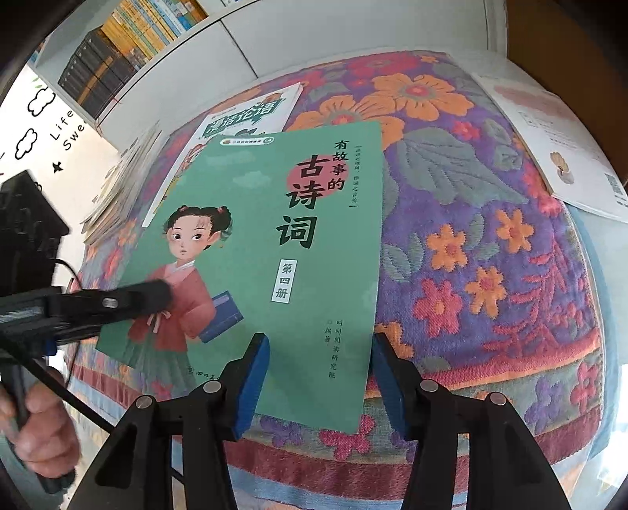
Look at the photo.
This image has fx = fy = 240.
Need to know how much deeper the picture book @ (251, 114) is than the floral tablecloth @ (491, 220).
approximately 12.9 cm

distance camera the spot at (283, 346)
approximately 12.8 cm

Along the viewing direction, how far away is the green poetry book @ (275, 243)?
approximately 15.3 cm

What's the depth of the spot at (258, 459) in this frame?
approximately 11.1 cm

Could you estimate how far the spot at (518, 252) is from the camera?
approximately 10.4 cm

